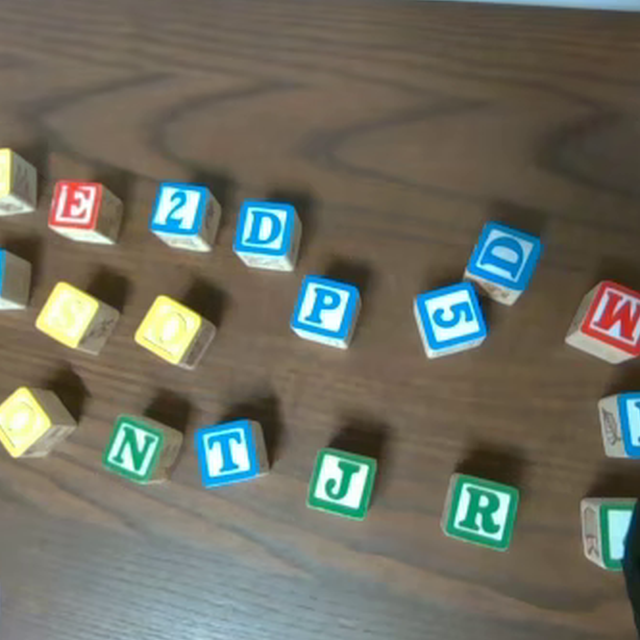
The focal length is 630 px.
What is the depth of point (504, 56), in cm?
36.7
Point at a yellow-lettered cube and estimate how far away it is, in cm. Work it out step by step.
Pixel: (175, 333)
Edges: (147, 317), (204, 349)
Size in pixels = √((204 − 147)² + (349 − 317)²) = 65 px
Real size ≈ 3.6 cm
Depth = focal length × real size ÷ size in pixels = 630 × 3.6 ÷ 65 = 34.9 cm
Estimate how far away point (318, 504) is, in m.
0.31
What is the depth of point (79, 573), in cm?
36.0
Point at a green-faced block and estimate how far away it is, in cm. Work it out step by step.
Pixel: (343, 479)
Edges: (335, 514), (349, 454)
Size in pixels = √((349 − 335)² + (514 − 454)²) = 62 px
Real size ≈ 3.0 cm
Depth = focal length × real size ÷ size in pixels = 630 × 3.0 ÷ 62 = 30.5 cm
